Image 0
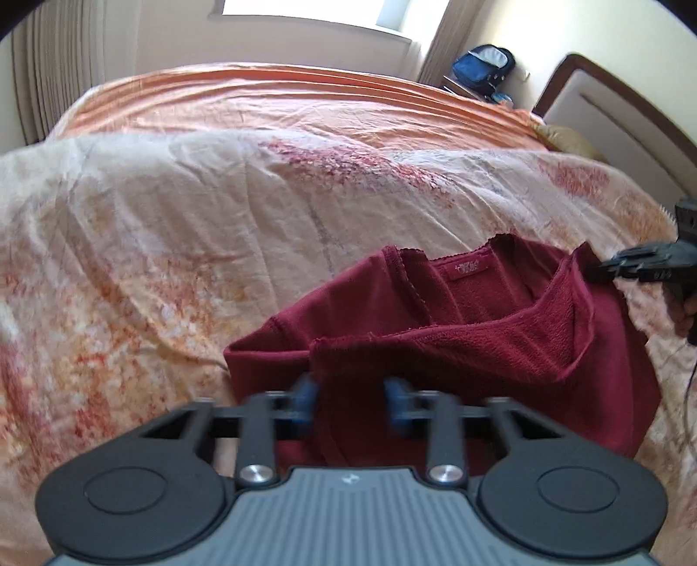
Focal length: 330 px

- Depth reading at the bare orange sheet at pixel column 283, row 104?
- approximately 0.665 meters
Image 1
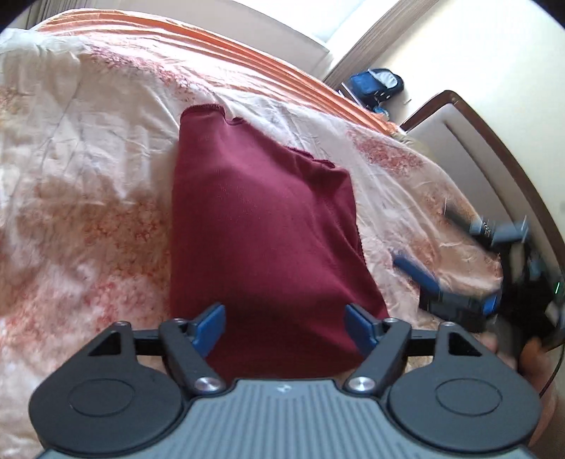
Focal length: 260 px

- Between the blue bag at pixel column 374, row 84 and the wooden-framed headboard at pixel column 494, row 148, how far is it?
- approximately 1.137 meters
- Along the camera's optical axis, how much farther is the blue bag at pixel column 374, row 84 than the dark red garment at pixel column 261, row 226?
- approximately 1.604 meters
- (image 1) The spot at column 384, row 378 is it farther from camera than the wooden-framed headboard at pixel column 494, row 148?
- no
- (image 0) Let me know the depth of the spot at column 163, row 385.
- approximately 0.144 meters
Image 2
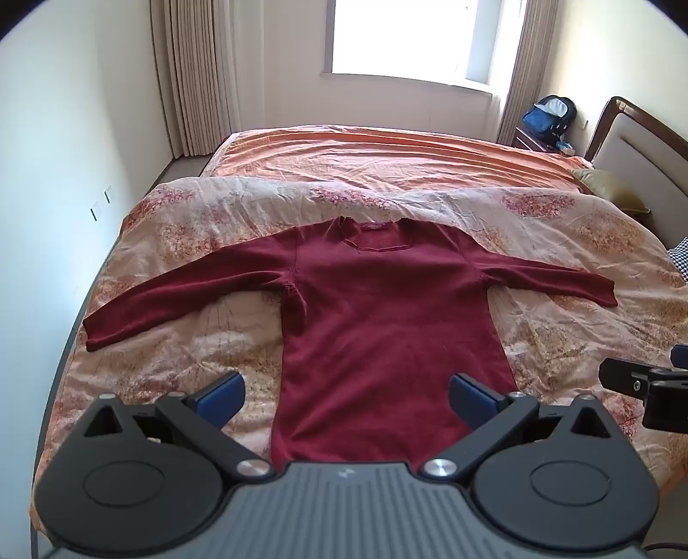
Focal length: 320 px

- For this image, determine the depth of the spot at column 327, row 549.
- approximately 0.038 meters
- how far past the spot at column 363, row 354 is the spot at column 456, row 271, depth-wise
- approximately 0.110 meters
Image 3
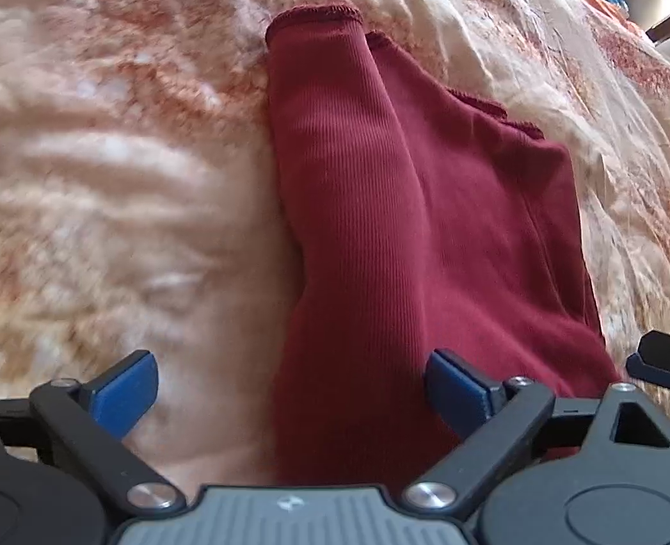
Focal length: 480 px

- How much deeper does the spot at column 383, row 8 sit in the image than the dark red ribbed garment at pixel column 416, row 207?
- approximately 0.093 meters
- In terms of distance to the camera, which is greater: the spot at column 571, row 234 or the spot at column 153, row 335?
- the spot at column 571, row 234
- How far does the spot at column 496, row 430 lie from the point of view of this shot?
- approximately 0.079 meters
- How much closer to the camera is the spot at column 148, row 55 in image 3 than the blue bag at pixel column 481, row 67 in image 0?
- 1.417 meters
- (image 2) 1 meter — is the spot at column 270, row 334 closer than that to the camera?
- yes
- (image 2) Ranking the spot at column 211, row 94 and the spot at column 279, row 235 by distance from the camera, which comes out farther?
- the spot at column 211, row 94
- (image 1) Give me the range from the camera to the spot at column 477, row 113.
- approximately 1.234 meters
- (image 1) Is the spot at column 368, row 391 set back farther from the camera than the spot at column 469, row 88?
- no
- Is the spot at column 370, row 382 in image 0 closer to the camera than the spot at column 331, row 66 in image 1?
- yes
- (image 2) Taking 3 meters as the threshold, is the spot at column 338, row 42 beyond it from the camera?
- no
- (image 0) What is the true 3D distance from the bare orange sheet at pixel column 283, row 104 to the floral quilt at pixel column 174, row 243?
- approximately 0.656 meters
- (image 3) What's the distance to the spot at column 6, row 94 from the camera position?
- approximately 0.146 meters
